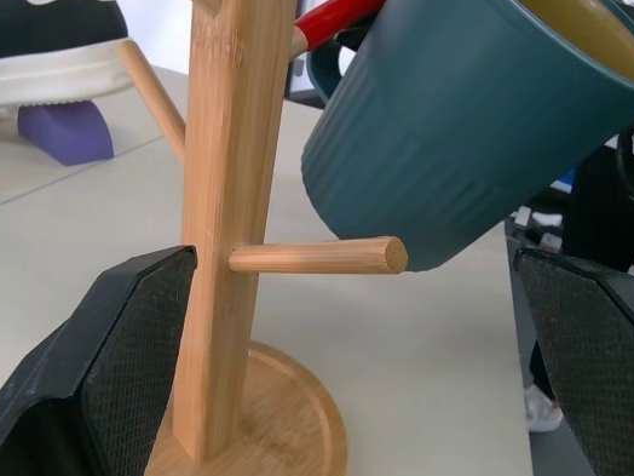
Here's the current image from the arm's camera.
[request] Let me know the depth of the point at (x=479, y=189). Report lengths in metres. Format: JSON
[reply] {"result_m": 0.146}
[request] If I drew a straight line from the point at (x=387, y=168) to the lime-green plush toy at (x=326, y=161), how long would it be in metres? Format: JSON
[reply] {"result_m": null}
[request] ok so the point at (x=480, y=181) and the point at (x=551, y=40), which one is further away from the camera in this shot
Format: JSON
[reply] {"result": "point at (x=480, y=181)"}
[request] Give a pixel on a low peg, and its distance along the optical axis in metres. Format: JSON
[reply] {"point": [320, 257], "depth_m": 0.127}
